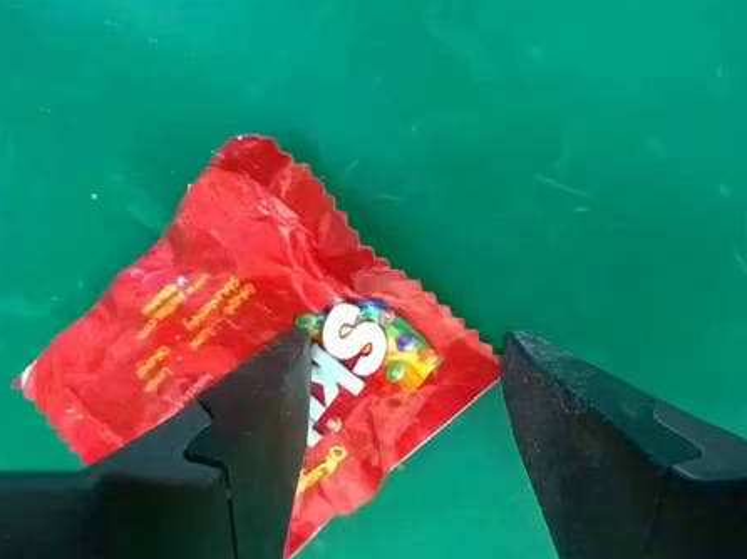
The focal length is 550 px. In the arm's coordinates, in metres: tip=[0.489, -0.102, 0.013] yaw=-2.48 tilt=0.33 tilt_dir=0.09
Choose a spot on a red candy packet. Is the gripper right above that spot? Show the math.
Red candy packet: at (258, 268)
Going straight down, the gripper lands at: (421, 360)
Error right in the picture ~ -0.031 m
Error up in the picture ~ 0.018 m
Picture right, in the arm's axes = (cos(yaw), sin(yaw)) = (cos(-2.48), sin(-2.48)) = (-0.789, -0.614)
Picture up, in the arm's axes = (-sin(yaw), cos(yaw)) = (0.614, -0.789)
Move = error right * picture right + error up * picture up = -0.031 * (-0.789, -0.614) + 0.018 * (0.614, -0.789) = (0.036, 0.005) m
Goal = tip + move = (0.489, -0.102) + (0.036, 0.005) = (0.525, -0.097) m
Distance to move = sqrt(0.036**2 + 0.005**2) = 0.036 m
Lined up (within 0.02 m)? 0.036 >= 0.02, so no
